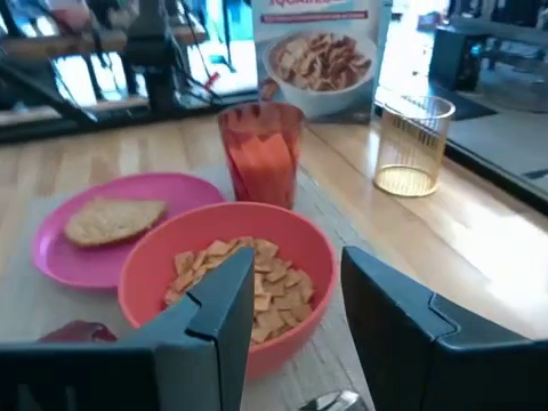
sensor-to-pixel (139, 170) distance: 55 cm
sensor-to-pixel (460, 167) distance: 50 cm
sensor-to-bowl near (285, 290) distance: 28 cm
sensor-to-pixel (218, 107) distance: 74 cm
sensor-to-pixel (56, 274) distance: 33 cm
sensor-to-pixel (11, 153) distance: 55 cm
